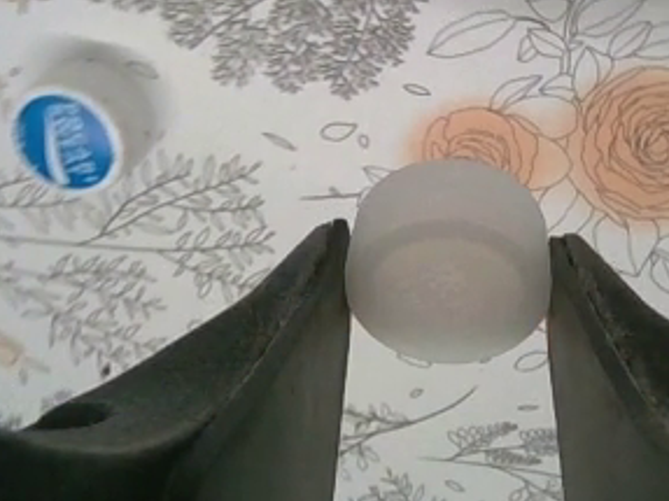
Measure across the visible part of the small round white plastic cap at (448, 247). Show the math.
Real span ≈ 3.2 cm
Edges: (448, 161), (448, 362)
Apparent span = 362 − 161 = 201 px
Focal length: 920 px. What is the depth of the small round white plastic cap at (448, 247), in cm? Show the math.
Depth = focal length × real span / apparent span = 920 × 3.2 / 201 = 14.6 cm
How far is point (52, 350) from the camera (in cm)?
25.9
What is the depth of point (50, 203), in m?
0.24
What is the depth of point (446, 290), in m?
0.14
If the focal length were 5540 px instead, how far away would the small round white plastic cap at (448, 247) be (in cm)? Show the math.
Depth = focal length × real span / apparent span = 5540 × 3.2 / 201 = 88.2 cm
